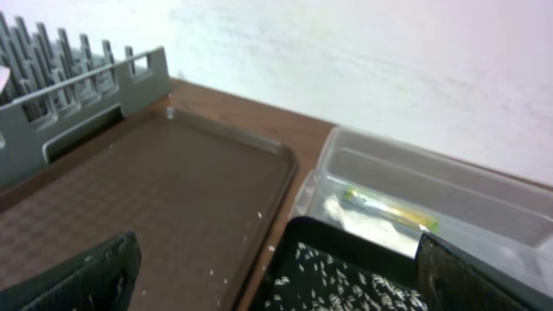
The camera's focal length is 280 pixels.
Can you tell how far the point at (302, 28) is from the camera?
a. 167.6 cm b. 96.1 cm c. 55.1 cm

c.

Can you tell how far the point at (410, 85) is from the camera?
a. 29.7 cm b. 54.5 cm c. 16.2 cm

b.

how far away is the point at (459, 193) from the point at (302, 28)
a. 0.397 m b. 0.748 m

a.

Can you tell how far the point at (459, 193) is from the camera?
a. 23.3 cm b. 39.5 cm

b.

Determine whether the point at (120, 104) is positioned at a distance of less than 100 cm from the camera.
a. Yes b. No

a.

